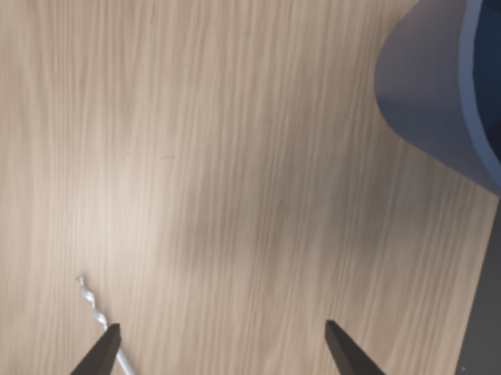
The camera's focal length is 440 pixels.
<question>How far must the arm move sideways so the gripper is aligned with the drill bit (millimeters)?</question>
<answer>Roughly 49 mm left for the drill bit.</answer>
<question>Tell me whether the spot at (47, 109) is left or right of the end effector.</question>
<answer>That's left.</answer>
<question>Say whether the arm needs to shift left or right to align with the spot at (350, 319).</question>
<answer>Right, no doubt.</answer>
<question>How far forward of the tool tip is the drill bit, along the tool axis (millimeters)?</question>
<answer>About 44 mm, forward only.</answer>
